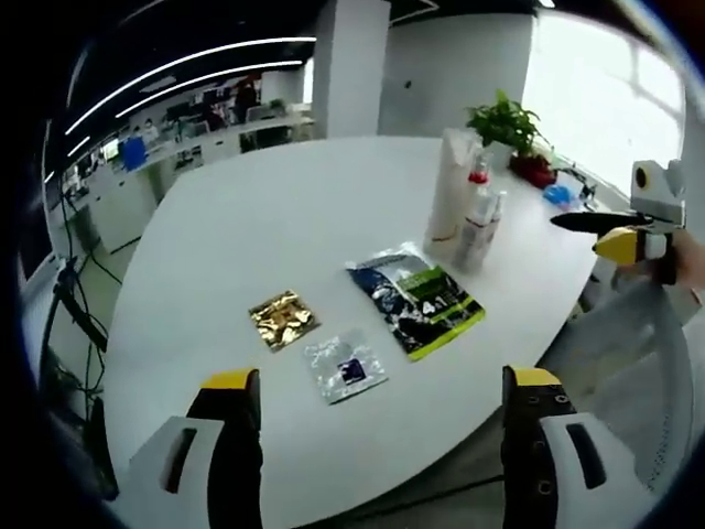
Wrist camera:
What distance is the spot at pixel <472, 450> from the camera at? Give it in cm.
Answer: It's 14.7cm away.
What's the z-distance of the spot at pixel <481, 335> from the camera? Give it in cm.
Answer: Maybe 24.1cm.
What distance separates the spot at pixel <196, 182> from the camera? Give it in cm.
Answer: About 58.0cm.
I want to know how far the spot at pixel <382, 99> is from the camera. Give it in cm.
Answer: I'd estimate 285.3cm.
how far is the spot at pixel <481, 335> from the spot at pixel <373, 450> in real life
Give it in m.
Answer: Close to 0.170m.
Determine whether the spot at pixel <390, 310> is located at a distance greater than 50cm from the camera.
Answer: no
